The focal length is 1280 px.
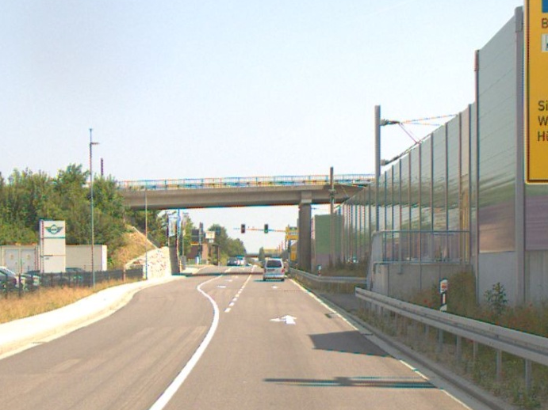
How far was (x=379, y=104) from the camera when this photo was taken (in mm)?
73159

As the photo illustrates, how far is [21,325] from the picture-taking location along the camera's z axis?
3396cm

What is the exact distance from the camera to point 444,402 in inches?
618

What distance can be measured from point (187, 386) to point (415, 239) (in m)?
22.9

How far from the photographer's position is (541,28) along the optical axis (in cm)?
1760

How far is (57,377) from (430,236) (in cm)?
2463

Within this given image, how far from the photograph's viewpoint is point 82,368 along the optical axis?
21198mm

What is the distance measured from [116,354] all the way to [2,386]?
583 cm

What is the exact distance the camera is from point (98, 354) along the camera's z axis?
79.6ft

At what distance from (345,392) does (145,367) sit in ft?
16.1

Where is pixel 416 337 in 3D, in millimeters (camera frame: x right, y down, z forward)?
(3141, 2779, 27958)

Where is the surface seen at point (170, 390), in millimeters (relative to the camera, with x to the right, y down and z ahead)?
(-1384, 2360, 16938)

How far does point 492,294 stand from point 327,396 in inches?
498

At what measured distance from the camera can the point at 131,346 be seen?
1047 inches

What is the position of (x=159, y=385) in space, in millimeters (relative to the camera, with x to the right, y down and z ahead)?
(-1598, 2396, 17677)

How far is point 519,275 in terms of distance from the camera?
25.3 meters

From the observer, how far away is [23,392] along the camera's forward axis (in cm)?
1737
